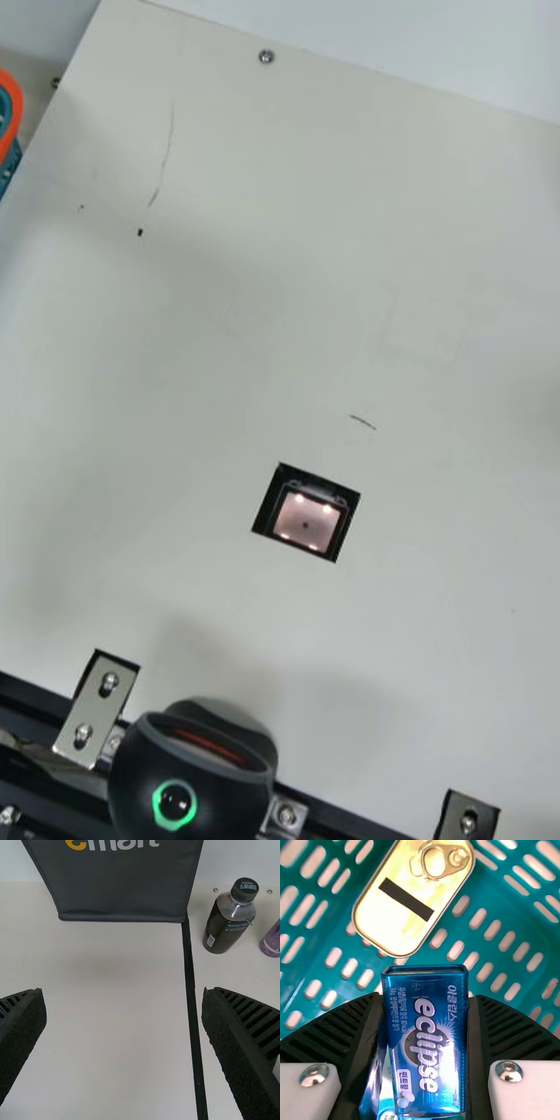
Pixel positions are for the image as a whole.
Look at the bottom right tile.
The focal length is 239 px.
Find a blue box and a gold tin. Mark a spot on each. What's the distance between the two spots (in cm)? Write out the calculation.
Blue box: at (425, 1051), depth ≈ 11.5 cm
Gold tin: at (414, 894), depth ≈ 17.3 cm
Gap across the image ≈ 9.8 cm
Depth gap = 17.3 - 11.5 = 5.8 cm
Distance = √(gap across the image² + depth gap²) = √(9.8² + 5.8²) = 11.4 cm
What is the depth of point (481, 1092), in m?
0.067
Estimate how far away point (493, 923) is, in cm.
22.9
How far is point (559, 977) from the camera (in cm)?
21.6
